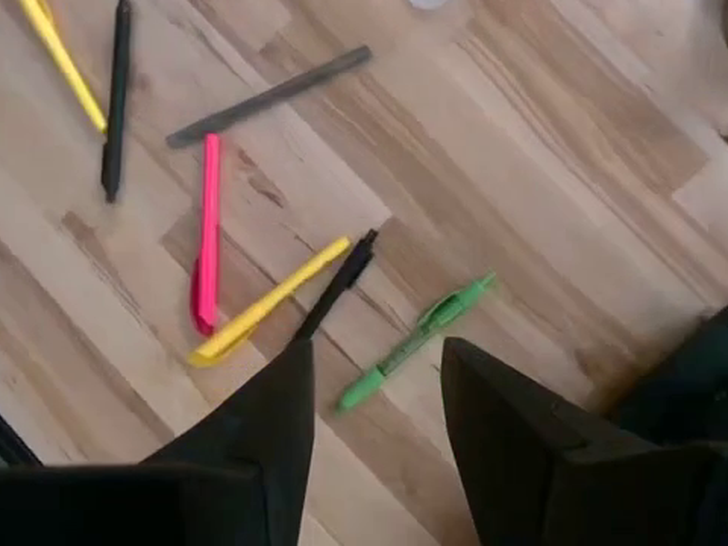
Question: how far ahead along the gripper direction is the pink marker located at column 207, row 235
Options: 39.0 cm | 22.7 cm | 67.0 cm
Answer: 22.7 cm

Question: Sideways, where's the green marker located at column 419, row 342 compared to the fingertips?
Options: 5.0 cm left | 5.0 cm right
Answer: 5.0 cm right

Question: how much to nudge the hand left or right for the pink marker located at column 207, row 235
Options: 9.4 cm left | 9.4 cm right
Answer: 9.4 cm left

Question: Is the yellow pen located at column 267, row 304 less than 30 cm from where the fingers end?
Options: No | Yes
Answer: Yes

Question: How far ahead along the tool axis is the green marker located at column 419, row 342 from the TCP?
Options: 19.4 cm | 5.5 cm | 10.3 cm
Answer: 19.4 cm

